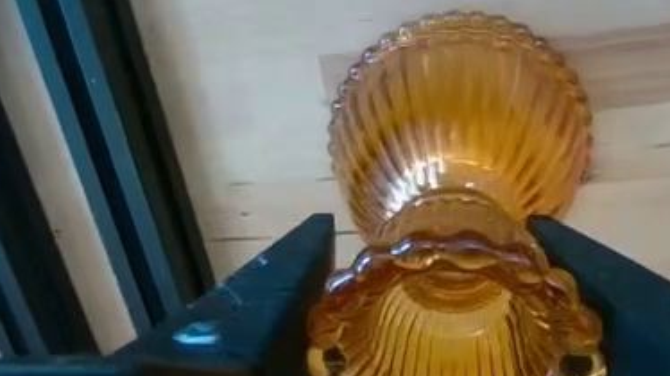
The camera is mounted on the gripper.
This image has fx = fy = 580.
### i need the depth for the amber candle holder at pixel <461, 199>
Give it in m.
about 0.092 m

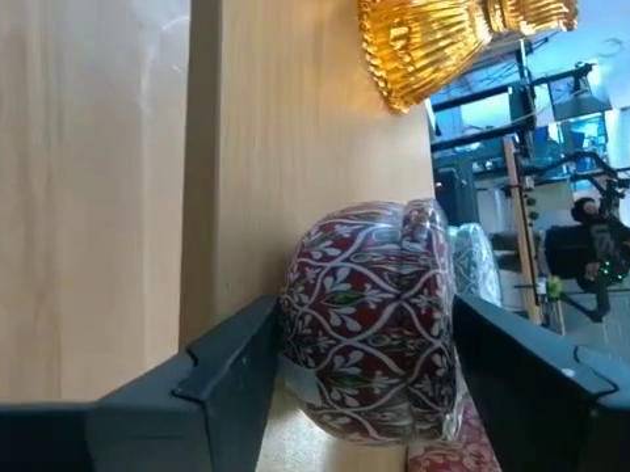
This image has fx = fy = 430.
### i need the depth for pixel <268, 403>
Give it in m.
about 0.092 m

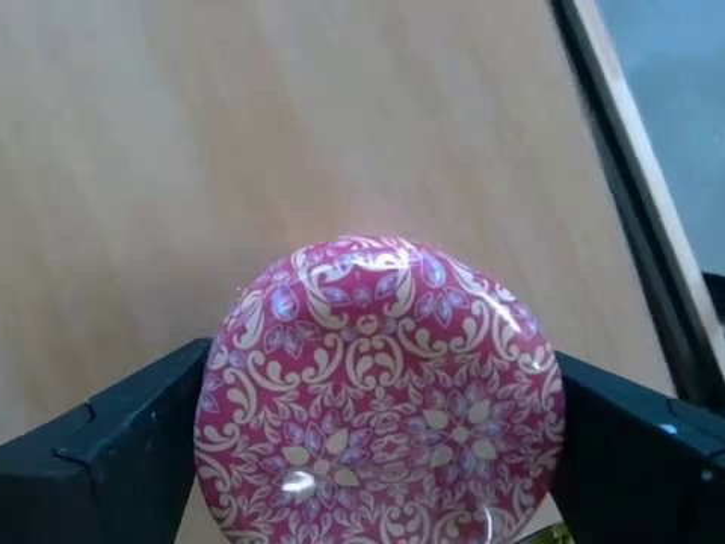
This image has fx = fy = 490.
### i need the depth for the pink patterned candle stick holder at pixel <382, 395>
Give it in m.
about 0.074 m

